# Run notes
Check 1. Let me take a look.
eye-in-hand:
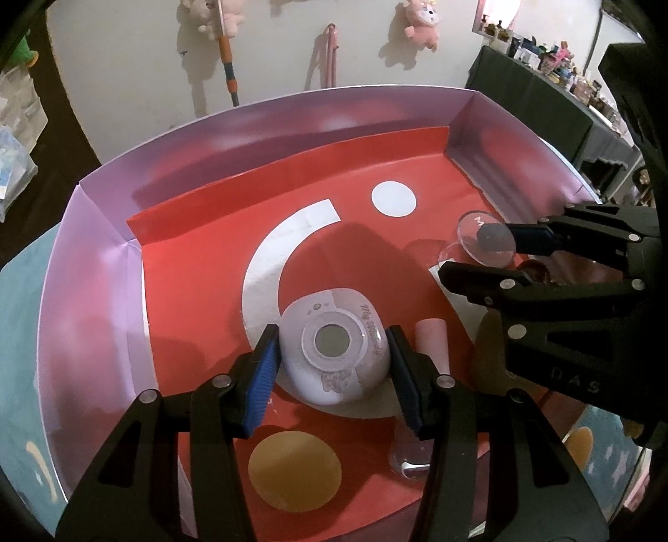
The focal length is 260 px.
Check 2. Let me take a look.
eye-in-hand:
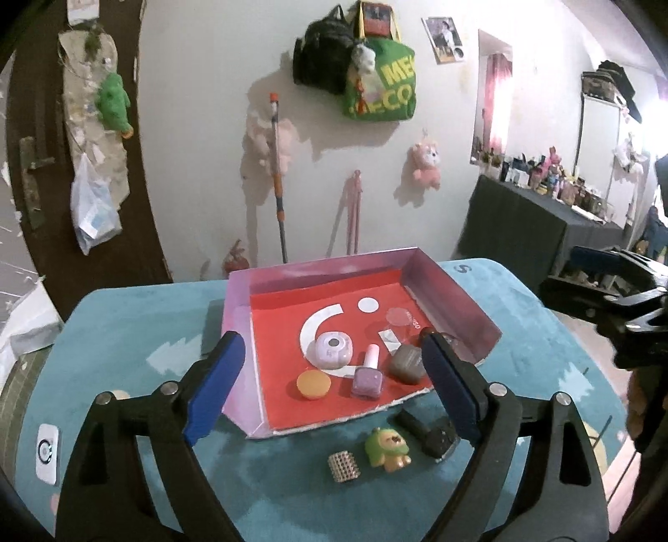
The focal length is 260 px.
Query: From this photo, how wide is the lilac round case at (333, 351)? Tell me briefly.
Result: About 1.8 inches.
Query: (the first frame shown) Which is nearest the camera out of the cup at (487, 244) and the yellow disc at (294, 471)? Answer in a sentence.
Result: It's the yellow disc.
